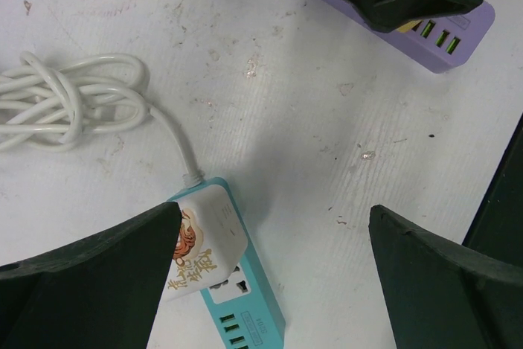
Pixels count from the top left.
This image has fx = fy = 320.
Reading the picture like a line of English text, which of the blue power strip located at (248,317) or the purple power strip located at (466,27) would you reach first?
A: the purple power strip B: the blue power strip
B
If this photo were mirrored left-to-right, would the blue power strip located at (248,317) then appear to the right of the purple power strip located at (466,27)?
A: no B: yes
B
